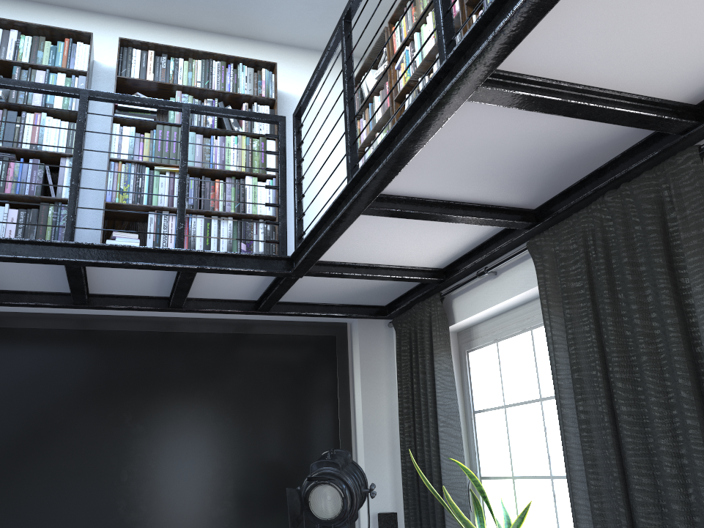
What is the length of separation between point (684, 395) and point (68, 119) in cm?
362

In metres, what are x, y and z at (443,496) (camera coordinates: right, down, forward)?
(0.47, 1.19, 3.37)

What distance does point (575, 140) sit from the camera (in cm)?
223

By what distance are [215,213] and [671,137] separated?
265 centimetres

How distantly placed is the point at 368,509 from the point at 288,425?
3.40ft

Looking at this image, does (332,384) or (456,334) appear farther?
(332,384)

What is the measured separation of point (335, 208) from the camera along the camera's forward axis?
2727 millimetres

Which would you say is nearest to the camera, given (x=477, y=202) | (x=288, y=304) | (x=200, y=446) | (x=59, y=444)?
(x=477, y=202)

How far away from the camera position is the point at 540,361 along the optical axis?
311 cm

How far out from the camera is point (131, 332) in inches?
158

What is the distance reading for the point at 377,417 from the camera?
4242 mm

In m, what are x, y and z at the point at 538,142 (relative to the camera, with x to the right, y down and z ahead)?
(0.65, -0.42, 2.23)

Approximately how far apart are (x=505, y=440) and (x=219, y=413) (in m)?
1.74

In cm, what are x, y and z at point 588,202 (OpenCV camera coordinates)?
(94, -25, 257)

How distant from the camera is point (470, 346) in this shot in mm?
3682

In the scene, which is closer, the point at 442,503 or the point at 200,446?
the point at 442,503

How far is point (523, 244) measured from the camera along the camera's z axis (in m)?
3.04

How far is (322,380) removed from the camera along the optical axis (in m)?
4.31

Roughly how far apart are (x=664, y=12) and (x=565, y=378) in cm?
142

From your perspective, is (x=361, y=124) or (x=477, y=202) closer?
(x=477, y=202)

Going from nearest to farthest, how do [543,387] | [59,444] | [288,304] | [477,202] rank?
[477,202]
[543,387]
[59,444]
[288,304]

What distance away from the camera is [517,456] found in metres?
3.25

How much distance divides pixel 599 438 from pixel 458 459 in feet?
3.76
